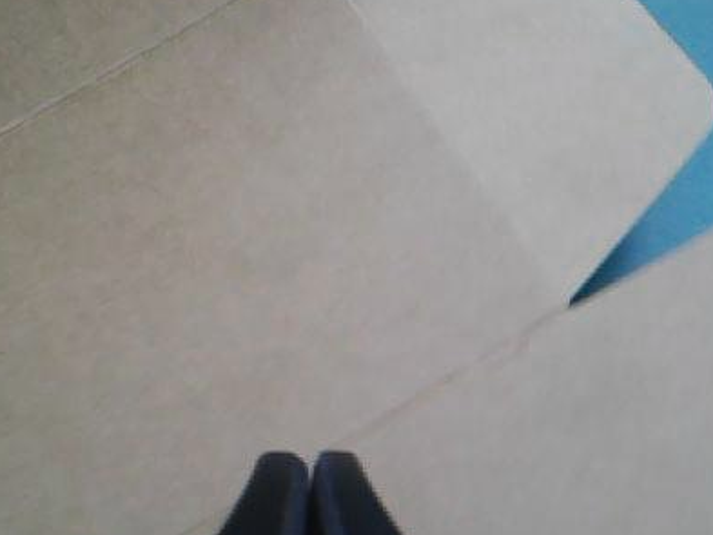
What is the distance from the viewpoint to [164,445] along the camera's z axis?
0.325 m

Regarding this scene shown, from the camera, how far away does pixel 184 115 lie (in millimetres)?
382

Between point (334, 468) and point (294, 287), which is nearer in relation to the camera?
point (334, 468)

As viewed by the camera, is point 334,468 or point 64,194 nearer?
point 334,468

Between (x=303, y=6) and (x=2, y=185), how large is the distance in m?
0.154

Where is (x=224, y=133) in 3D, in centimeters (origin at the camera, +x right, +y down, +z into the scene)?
(-5.6, -5.7, 37.7)

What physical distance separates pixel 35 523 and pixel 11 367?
61 mm

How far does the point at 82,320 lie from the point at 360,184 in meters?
0.124

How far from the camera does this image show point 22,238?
0.361 meters

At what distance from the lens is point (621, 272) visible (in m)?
0.382

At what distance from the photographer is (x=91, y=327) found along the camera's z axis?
13.54 inches

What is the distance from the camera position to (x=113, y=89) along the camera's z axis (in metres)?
0.388

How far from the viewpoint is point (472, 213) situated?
36.3 cm

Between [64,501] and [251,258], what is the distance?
0.115 m

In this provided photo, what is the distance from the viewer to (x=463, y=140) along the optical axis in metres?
0.379

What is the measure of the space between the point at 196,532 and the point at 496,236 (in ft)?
0.525

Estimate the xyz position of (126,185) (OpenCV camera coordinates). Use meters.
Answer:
(-0.096, -0.034, 0.369)

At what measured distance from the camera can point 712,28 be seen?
1.470 ft

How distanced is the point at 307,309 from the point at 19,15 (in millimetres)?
197

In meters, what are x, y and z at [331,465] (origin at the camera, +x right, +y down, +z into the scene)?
(-0.003, 0.025, 0.114)

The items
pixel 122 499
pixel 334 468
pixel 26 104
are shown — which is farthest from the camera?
pixel 26 104

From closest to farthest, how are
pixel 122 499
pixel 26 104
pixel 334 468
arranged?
pixel 334 468 → pixel 122 499 → pixel 26 104
